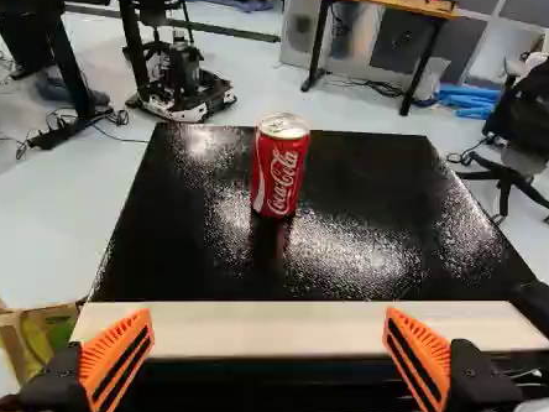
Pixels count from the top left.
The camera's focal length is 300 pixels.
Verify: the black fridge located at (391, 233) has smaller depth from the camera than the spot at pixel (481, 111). yes
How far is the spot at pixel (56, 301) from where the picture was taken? 1.06 m
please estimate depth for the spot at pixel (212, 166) 0.42 m
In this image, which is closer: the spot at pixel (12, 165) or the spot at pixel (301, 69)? the spot at pixel (12, 165)
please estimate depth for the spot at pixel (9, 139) 1.85 m
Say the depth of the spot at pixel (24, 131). 1.92 m
